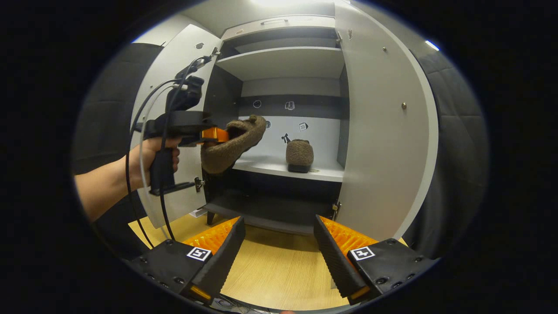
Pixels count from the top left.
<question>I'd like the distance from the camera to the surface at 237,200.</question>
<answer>21.1 inches</answer>
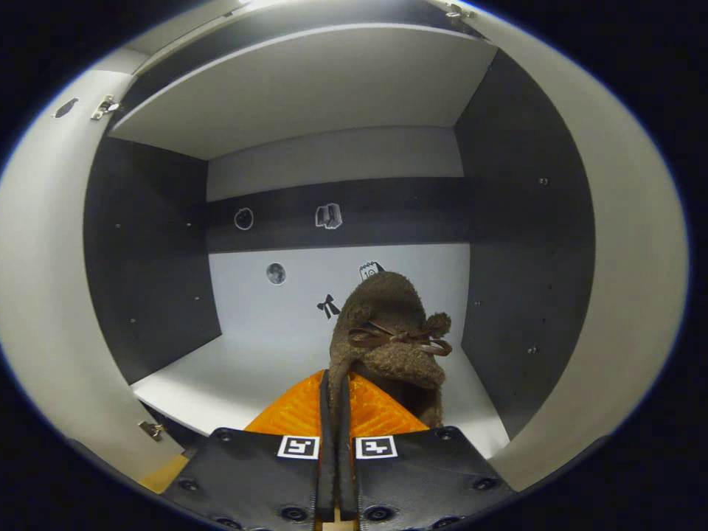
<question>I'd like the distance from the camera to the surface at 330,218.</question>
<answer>14.5 inches</answer>
